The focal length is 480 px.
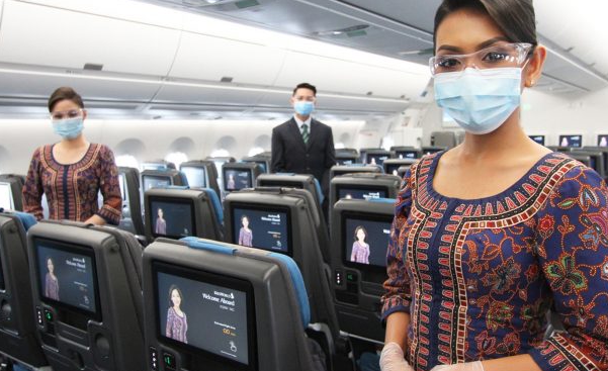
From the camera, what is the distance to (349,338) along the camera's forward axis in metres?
2.79

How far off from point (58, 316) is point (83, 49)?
13.0ft

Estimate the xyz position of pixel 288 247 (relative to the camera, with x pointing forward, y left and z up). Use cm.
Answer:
(265, 8, -34)

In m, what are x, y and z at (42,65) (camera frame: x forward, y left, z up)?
(4.99, 2.77, 1.28)

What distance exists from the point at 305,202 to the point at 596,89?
15534 millimetres

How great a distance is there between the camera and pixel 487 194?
1.13m

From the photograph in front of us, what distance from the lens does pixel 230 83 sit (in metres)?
7.51

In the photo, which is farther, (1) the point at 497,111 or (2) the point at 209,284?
(2) the point at 209,284

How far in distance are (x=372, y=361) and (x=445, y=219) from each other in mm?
1759

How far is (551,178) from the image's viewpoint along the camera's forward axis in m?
1.04

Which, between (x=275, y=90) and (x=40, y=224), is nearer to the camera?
(x=40, y=224)

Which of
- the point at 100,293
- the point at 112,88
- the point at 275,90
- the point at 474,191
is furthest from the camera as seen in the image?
the point at 275,90

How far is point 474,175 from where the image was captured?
1198 millimetres

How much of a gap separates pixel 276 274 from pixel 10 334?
5.62 ft

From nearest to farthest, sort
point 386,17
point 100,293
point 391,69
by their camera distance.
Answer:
point 100,293 < point 386,17 < point 391,69

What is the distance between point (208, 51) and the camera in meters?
6.64

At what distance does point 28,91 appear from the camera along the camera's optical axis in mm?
5152

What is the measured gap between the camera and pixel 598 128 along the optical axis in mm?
15335

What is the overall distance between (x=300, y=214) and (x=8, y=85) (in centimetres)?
402

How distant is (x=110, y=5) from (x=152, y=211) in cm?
294

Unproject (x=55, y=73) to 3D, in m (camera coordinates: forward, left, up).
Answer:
(5.16, 2.73, 1.23)

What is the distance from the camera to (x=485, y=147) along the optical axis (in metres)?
1.22
